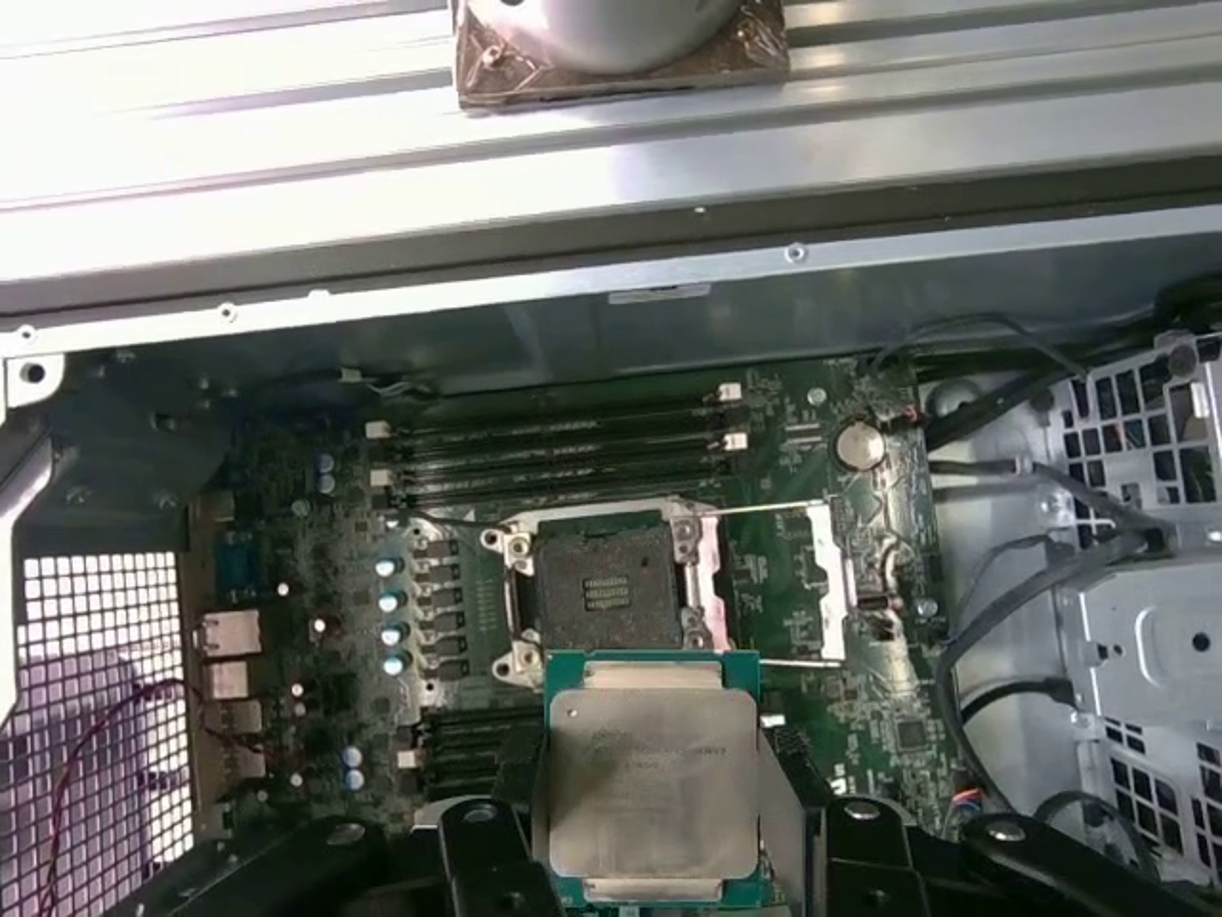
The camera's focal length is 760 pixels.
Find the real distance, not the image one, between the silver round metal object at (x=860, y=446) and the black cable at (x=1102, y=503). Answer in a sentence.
Going straight from the silver round metal object at (x=860, y=446) to the black cable at (x=1102, y=503) covers 97 millimeters.
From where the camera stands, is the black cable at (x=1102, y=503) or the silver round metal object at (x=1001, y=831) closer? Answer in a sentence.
In the comparison between the black cable at (x=1102, y=503) and the silver round metal object at (x=1001, y=831), the closer to the camera is the silver round metal object.
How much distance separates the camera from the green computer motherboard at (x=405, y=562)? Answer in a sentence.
The green computer motherboard at (x=405, y=562) has a depth from the camera of 326 millimeters.
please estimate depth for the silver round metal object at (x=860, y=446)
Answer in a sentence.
The camera sees the silver round metal object at (x=860, y=446) at a depth of 320 millimeters.
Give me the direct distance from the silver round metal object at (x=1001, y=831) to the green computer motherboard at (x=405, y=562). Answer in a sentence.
The distance of the silver round metal object at (x=1001, y=831) from the green computer motherboard at (x=405, y=562) is about 261 millimeters.
